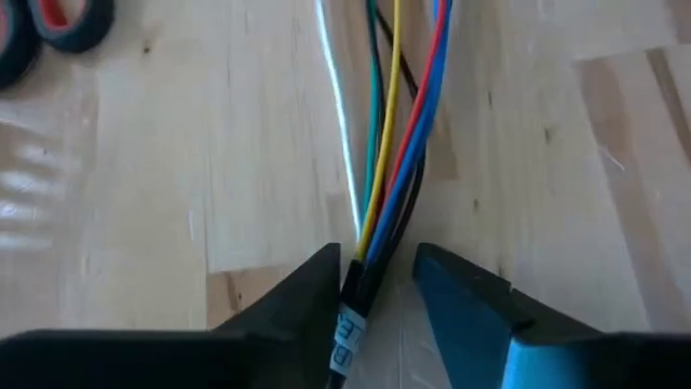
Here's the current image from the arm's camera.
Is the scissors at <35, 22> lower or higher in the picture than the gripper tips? Higher.
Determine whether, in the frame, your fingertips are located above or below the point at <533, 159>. Below.
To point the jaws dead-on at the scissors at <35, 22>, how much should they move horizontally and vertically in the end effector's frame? 126 mm left, then 73 mm up.
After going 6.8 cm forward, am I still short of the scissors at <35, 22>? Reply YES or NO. NO.
